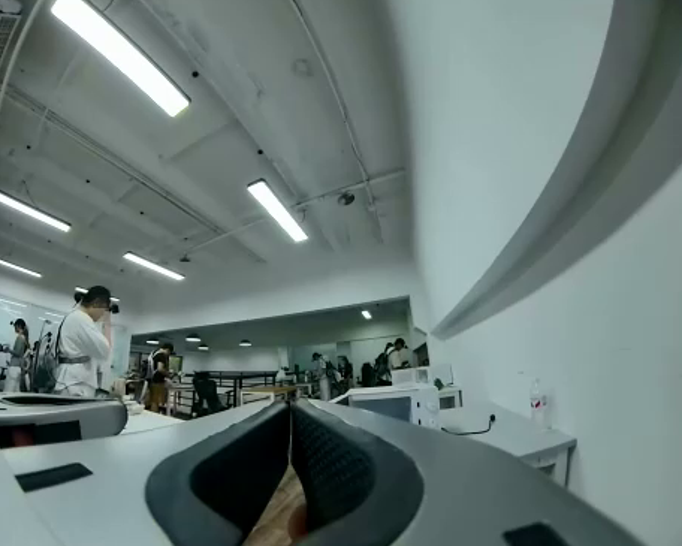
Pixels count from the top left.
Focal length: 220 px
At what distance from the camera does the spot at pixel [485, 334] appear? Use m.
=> around 1.51 m
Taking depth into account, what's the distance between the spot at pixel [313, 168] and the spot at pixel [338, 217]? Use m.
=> around 0.97 m
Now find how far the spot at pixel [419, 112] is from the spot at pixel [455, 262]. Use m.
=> around 1.02 m
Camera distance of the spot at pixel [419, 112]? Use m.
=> around 1.35 m
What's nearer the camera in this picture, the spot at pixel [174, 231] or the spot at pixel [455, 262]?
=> the spot at pixel [455, 262]
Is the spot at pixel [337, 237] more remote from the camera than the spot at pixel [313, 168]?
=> yes
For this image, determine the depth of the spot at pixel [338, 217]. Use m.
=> around 3.36 m
